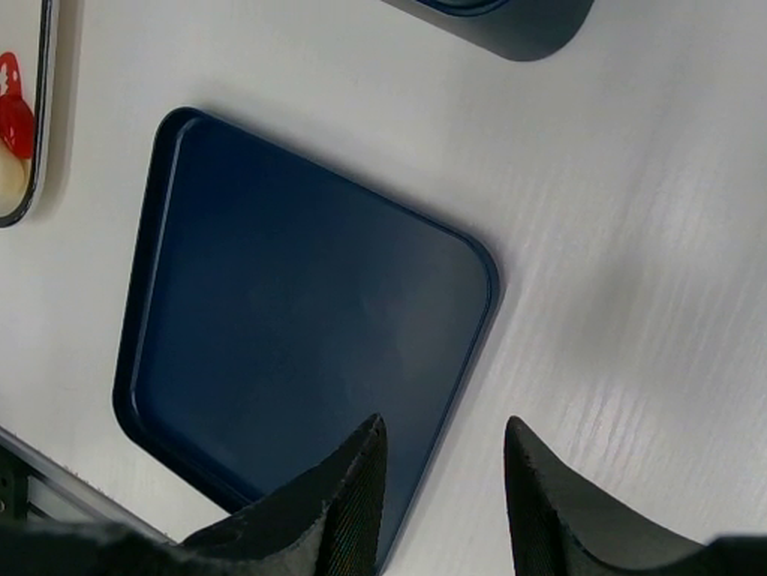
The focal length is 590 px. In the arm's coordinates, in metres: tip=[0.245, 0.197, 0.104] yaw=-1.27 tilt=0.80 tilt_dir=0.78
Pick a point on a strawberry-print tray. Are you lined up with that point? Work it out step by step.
Strawberry-print tray: pixel (14, 30)
Spot straight below the gripper: (546, 368)
Gap right in the picture ≈ -0.294 m
Gap up in the picture ≈ 0.159 m
Picture right, in the arm's axes = (cos(yaw), sin(yaw)) = (cos(-1.27), sin(-1.27)) = (0.296, -0.955)
Picture up, in the arm's axes = (-sin(yaw), cos(yaw)) = (0.955, 0.296)
Move = gap right * picture right + gap up * picture up = -0.294 * (0.296, -0.955) + 0.159 * (0.955, 0.296) = (0.065, 0.328) m
Target = tip + move = (0.245, 0.197) + (0.065, 0.328) = (0.310, 0.525) m
Distance to move = sqrt(0.065^2 + 0.328^2) = 0.334 m
Lined up (within 0.02 m)? 0.334 >= 0.02, so no
